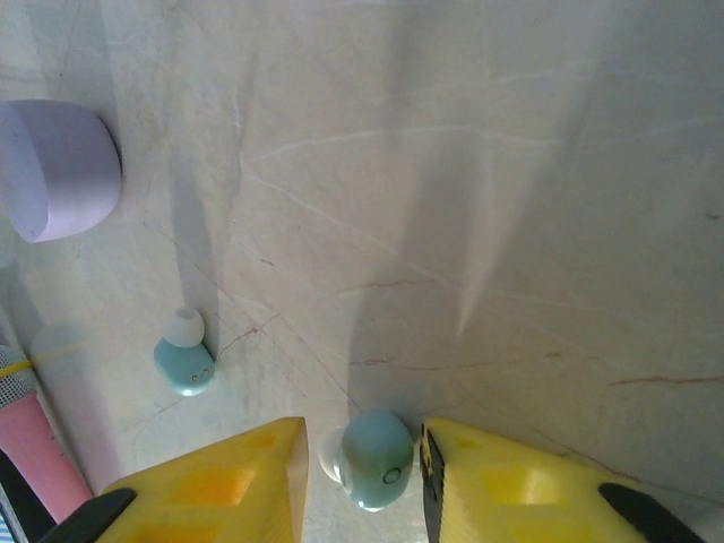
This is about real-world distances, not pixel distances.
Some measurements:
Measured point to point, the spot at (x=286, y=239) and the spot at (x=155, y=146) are 5.7 centimetres apart.
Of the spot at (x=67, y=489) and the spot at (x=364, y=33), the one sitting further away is the spot at (x=67, y=489).
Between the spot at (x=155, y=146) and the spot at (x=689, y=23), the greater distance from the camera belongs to the spot at (x=155, y=146).
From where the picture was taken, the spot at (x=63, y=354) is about 27.5 centimetres away.
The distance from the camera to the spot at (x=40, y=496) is 33.0 centimetres.
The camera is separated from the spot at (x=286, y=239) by 10.3 centimetres.
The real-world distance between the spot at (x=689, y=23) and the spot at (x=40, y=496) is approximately 43.8 centimetres.
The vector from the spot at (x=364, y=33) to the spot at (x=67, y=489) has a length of 39.8 centimetres.
